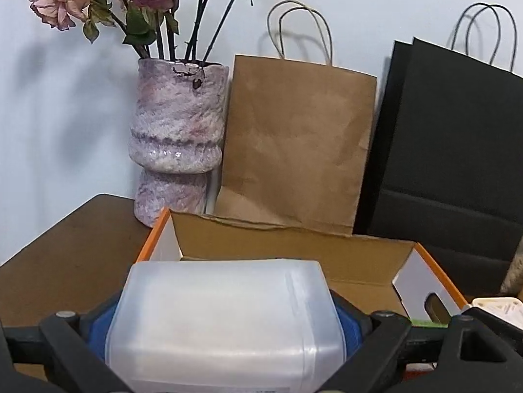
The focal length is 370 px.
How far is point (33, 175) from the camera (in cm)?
68.3
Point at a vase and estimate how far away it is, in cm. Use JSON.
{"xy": [178, 122], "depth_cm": 45.3}
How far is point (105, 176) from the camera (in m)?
0.648
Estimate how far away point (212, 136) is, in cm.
48.5
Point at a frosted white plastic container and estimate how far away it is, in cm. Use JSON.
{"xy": [241, 347], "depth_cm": 9.6}
